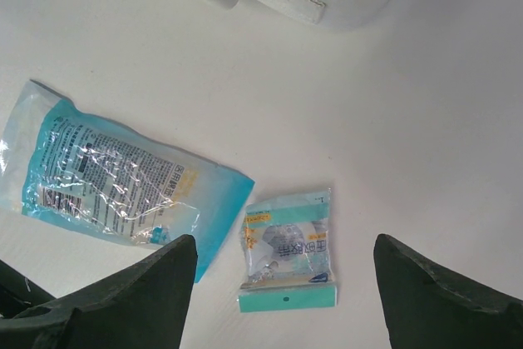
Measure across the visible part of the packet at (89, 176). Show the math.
Physical size ~ 17.1 cm
Edge pixels: (3, 138), (225, 236)
Apparent size = sqrt((225 - 3)**2 + (236 - 138)**2) = 243 px
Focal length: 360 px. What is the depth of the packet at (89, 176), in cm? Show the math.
Distance from the camera = focal length * physical size / apparent size = 360 * 17.1 / 243 = 25.3 cm
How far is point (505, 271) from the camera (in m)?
0.29
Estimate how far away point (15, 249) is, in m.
0.28
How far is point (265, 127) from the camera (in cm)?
26.0
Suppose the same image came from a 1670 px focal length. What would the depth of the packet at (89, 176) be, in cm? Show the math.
Distance from the camera = focal length * physical size / apparent size = 1670 * 17.1 / 243 = 117.5 cm
